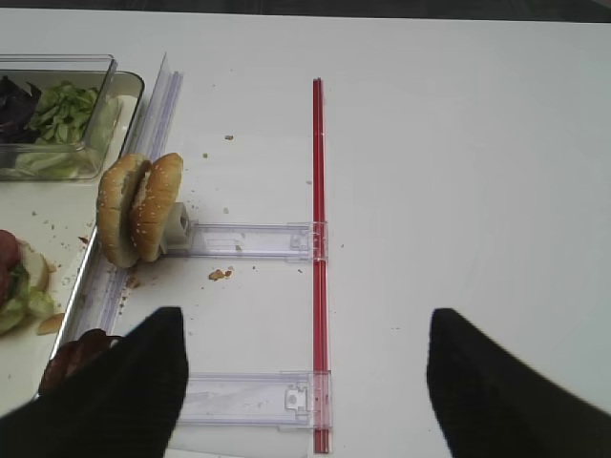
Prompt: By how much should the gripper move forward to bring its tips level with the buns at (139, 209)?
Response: 8 inches

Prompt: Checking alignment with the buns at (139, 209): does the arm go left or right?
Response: Left

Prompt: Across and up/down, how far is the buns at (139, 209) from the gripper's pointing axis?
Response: Left: 5 inches, down: 2 inches

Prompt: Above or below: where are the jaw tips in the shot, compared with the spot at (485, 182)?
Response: Below

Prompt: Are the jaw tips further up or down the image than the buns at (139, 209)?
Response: Down

